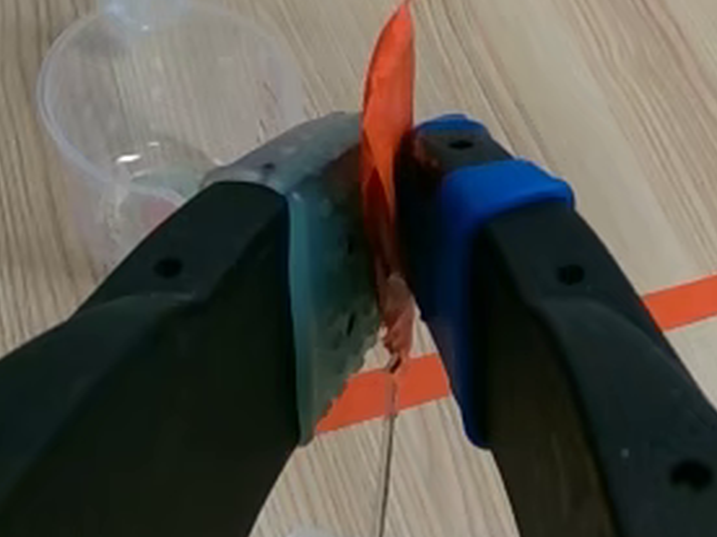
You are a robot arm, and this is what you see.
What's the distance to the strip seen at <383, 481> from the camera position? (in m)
0.413 m.
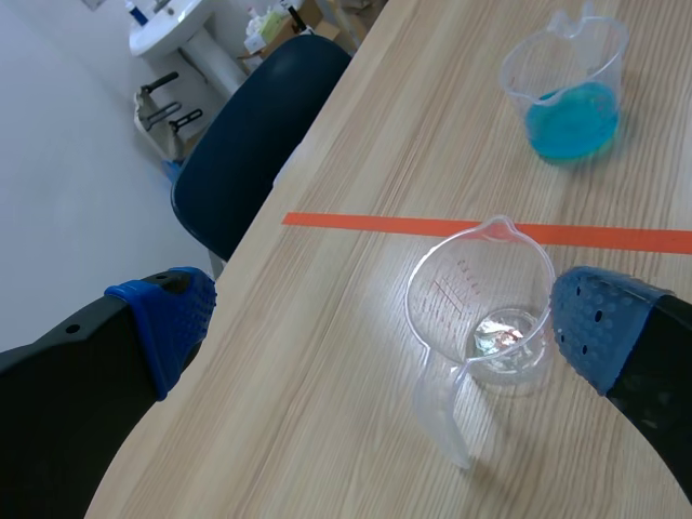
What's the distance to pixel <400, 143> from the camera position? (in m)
0.528 m.
